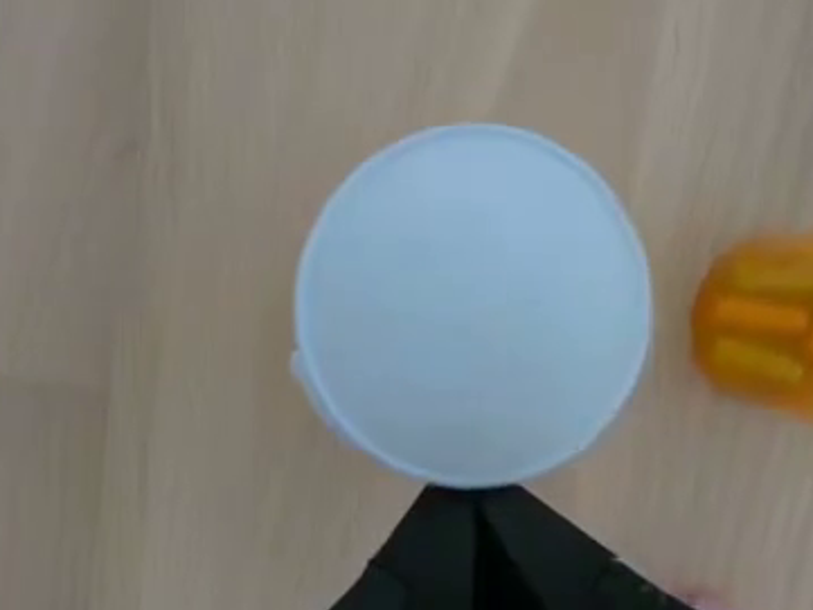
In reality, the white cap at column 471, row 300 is 0.044 meters wide.
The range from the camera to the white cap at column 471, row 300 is 0.090 meters.
